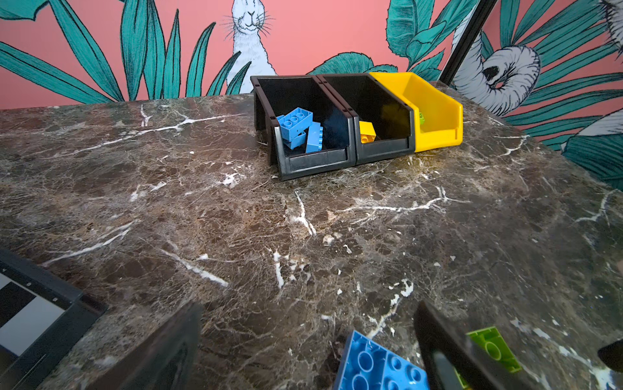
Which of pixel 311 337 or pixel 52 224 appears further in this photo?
pixel 52 224

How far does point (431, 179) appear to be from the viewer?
0.378 m

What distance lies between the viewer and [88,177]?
0.941 ft

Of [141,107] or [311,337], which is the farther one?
[141,107]

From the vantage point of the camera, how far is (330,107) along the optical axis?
0.358m

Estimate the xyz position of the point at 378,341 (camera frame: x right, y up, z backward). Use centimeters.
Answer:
(7.0, -13.7, -20.9)

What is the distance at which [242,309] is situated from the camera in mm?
211

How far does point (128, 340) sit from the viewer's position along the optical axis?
0.607ft

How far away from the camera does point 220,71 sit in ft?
1.558

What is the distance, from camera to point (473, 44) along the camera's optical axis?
674 millimetres

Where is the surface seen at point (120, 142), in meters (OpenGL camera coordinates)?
(-0.285, 0.065, -0.337)

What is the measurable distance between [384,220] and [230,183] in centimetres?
22.3

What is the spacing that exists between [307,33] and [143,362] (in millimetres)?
578

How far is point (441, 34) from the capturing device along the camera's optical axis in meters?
0.657

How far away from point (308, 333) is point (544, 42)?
826 mm

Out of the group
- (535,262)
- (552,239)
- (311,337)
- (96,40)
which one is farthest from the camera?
(96,40)

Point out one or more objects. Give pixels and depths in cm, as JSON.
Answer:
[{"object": "blue brick", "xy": [373, 365], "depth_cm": 18.1}]

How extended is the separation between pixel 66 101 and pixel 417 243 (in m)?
0.636
